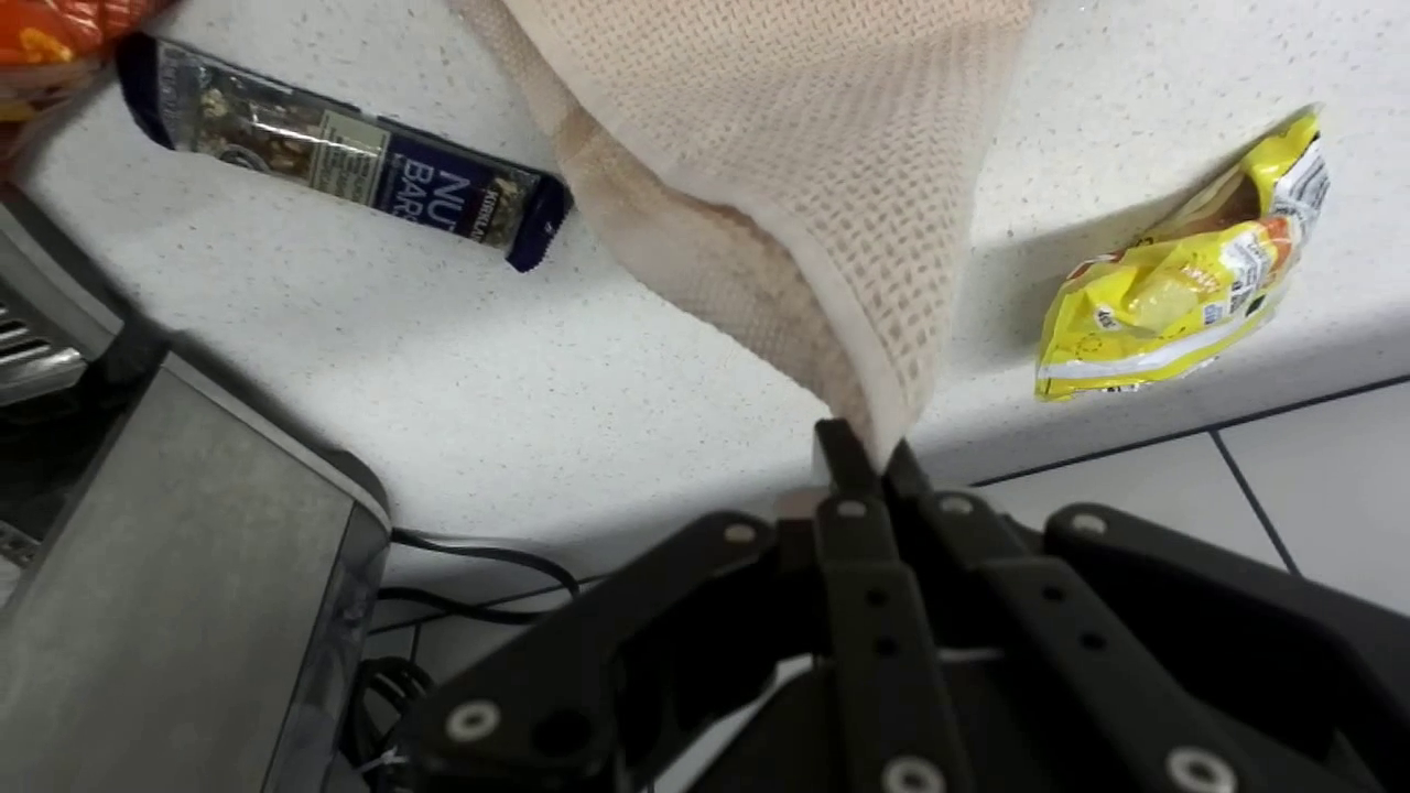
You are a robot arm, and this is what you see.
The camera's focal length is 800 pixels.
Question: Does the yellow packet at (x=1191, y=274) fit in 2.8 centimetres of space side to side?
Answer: No.

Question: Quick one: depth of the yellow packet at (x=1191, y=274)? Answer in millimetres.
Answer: It's 322 millimetres away.

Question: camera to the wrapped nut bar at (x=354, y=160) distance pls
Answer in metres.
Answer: It's roughly 0.306 metres from the lens.

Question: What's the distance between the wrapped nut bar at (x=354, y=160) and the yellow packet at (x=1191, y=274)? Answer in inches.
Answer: Looks like 13.0 inches.

